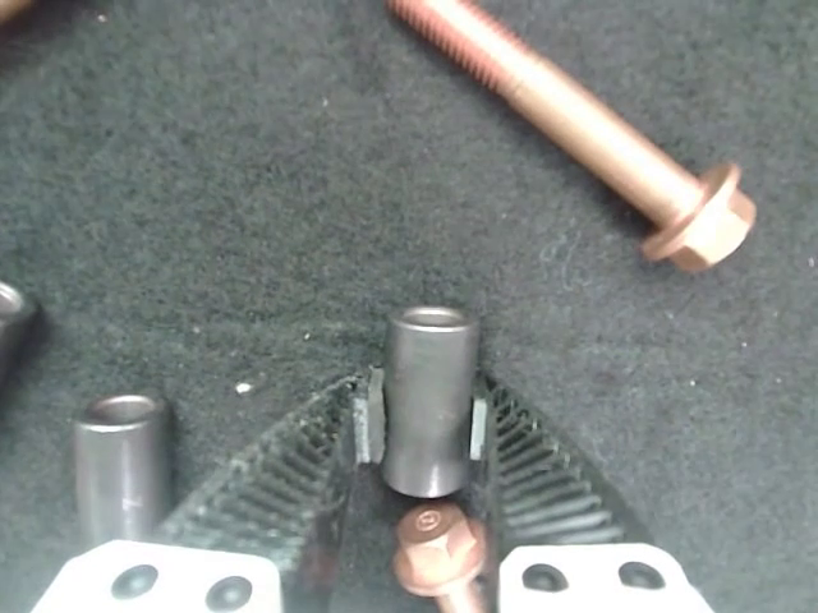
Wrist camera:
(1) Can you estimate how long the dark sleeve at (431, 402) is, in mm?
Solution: 37 mm.
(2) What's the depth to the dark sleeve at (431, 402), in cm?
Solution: Roughly 10.7 cm from the viewpoint.
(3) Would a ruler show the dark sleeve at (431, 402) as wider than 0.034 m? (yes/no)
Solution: No
